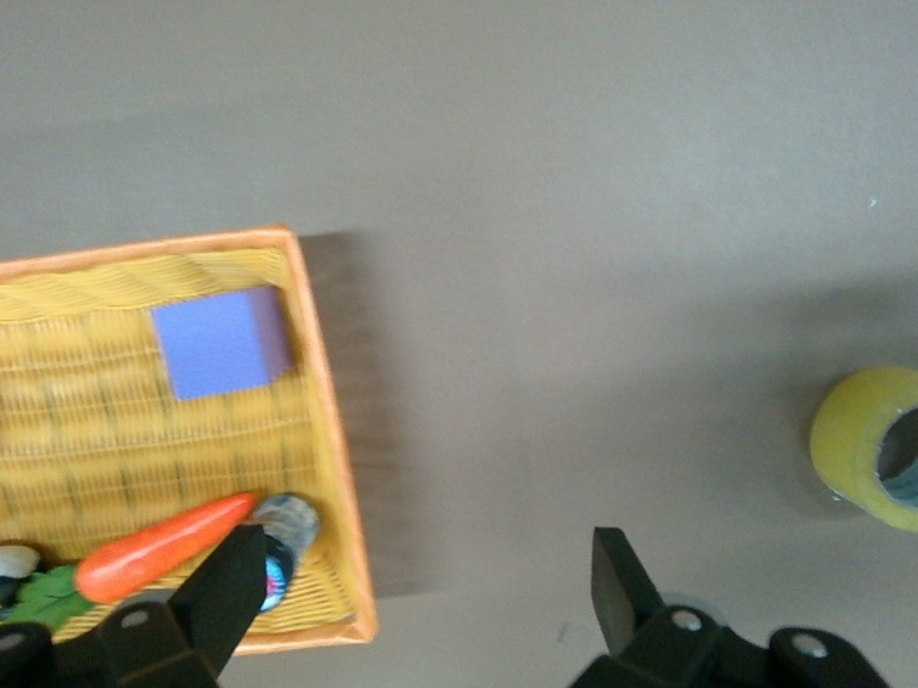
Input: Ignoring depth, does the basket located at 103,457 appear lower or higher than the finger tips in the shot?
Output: Higher.
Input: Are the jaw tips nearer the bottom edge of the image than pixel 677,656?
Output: No.
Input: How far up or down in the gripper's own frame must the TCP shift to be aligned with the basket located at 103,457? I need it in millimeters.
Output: Down by 43mm.
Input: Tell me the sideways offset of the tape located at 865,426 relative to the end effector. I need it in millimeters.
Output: Right by 284mm.
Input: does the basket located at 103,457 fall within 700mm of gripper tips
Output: Yes.
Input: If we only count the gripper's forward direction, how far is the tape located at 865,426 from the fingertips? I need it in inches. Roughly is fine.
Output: 8in.
